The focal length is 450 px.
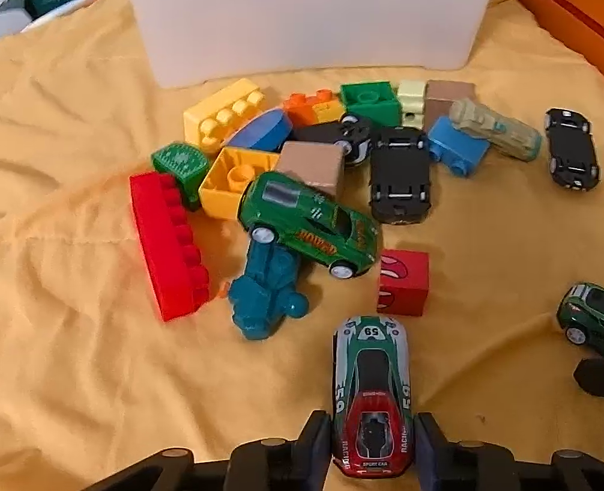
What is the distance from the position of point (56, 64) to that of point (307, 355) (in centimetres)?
34.4

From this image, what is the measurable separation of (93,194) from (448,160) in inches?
7.64

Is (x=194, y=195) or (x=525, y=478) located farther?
(x=194, y=195)

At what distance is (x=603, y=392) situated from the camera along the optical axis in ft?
0.445

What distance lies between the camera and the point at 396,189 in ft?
0.693

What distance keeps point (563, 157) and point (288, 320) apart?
0.590 feet

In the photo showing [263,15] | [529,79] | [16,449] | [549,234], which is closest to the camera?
[16,449]

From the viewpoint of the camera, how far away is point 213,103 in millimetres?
253

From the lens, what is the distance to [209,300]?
0.638 feet

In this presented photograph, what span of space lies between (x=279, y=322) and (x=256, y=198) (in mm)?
52

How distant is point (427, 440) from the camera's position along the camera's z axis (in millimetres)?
107

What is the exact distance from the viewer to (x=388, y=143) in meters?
0.231

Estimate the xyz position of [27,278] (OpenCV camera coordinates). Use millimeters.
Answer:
(-145, 10, 204)

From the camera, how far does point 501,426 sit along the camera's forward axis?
0.148 metres

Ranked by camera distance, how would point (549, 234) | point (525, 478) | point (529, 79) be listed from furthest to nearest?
point (529, 79) → point (549, 234) → point (525, 478)

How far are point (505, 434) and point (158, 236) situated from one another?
0.163 meters

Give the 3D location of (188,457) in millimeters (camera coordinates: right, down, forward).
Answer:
(-27, 45, 90)

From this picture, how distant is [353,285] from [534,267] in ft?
0.289

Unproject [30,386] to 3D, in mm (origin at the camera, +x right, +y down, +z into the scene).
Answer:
(-125, 56, 169)

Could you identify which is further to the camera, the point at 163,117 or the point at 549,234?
the point at 163,117

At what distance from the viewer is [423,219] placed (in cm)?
21.0

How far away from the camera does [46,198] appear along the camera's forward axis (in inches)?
9.09
